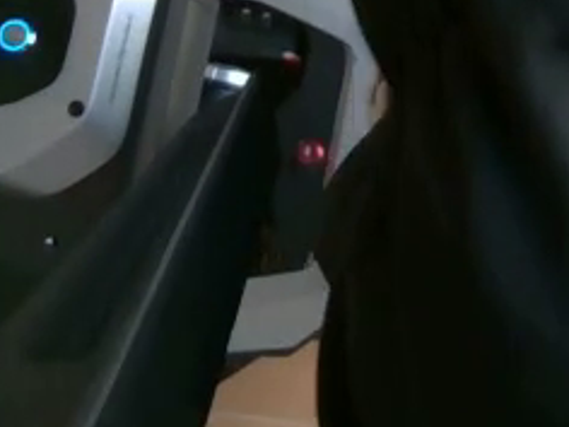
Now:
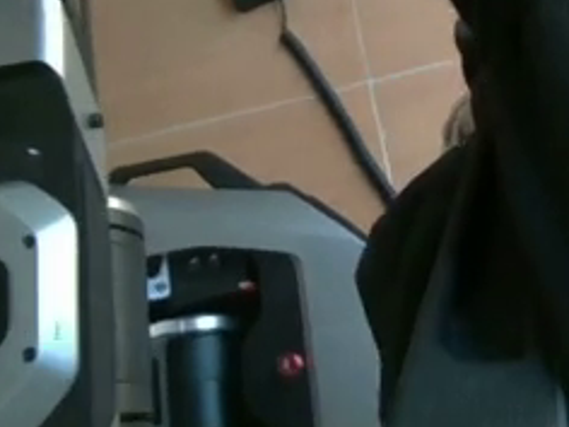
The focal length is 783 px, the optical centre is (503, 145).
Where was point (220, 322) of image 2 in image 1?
[251, 81]
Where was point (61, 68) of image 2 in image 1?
out of view
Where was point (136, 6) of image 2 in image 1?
out of view
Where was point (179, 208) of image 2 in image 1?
out of view
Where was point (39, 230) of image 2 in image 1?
out of view
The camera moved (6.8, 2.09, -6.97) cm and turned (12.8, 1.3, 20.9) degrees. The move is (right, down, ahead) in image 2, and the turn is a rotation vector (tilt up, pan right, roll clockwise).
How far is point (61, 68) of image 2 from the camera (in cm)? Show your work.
In image 1: out of view, so can't triangulate
Depth by eye ~ 46.7 cm
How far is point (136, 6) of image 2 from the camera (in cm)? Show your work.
In image 1: out of view, so can't triangulate
Depth by eye ~ 141.9 cm
